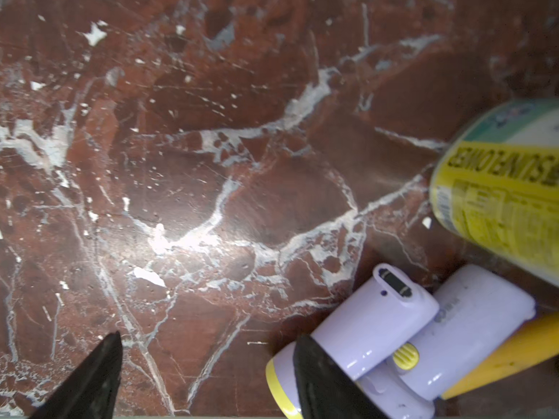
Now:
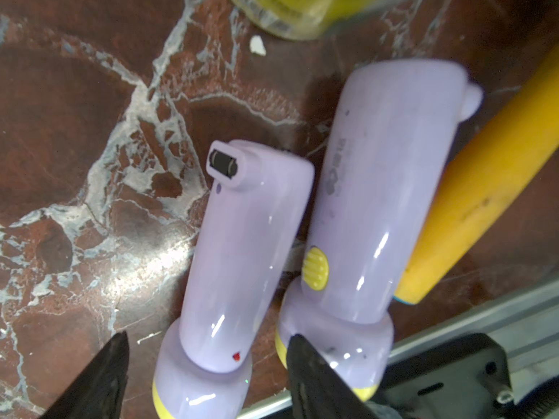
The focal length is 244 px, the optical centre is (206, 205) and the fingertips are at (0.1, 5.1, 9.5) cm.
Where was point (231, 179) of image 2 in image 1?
[402, 297]
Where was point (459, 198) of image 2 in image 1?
[499, 355]
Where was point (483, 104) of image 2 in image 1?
[535, 314]
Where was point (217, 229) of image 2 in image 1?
[369, 312]
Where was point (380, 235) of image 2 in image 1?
[459, 358]
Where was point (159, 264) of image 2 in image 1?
[296, 303]
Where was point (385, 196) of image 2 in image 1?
[471, 340]
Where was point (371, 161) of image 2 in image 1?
[471, 320]
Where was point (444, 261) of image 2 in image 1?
[474, 384]
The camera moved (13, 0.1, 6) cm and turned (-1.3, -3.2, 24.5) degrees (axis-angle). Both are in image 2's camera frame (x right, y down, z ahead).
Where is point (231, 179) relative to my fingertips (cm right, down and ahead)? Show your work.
Same point in image 1: (402, 297)
Lens distortion: small
Corrected for the turn = (402, 297) rotated by (1.3, 3.2, -24.5) degrees = (445, 199)
Parallax in x = 445 - 231 = 214 px
Pixels from centre = 445 - 206 = 239 px
Depth = (focal length * move right - pixels from centre * move ahead) / parallax = (244 * 13 - 239 * 6) / 214 = (3172 - 1434) / 214 = 1738 / 214 = 8.1 cm
Right of the camera = (x - centre x) * depth / focal length = (231 - 206) * 8.1 / 244 = 0.8 cm
Down from the camera = (y - centre y) * depth / focal length = (179 - 205) * 8.1 / 244 = -0.9 cm
Offset = (right, down, depth) - fingertips = (0.8, -0.9, 8.1) - (0.1, 5.1, 9.5) = (0.7, -6.0, -1.4) cm
Between the fingers? no
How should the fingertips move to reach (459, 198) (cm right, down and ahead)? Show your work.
Same point in image 1: (499, 355)
Lens distortion: small
Corrected for the turn = (499, 355) rotated by (1.3, 3.2, -24.5) degrees = (571, 212)
Parallax in x = 571 - 459 = 112 px
Pixels from centre = 571 - 206 = 365 px
Depth = (focal length * move right - pixels from centre * move ahead) / parallax = (244 * 13 - 365 * 6) / 112 = (3172 - 2190) / 112 = 982 / 112 = 8.8 cm
Right of the camera = (x - centre x) * depth / focal length = (459 - 206) * 8.8 / 244 = 9.1 cm
Down from the camera = (y - centre y) * depth / focal length = (198 - 205) * 8.8 / 244 = -0.3 cm
Offset = (right, down, depth) - fingertips = (9.1, -0.3, 8.8) - (0.1, 5.1, 9.5) = (9.0, -5.4, -0.7) cm
Between the fingers? no
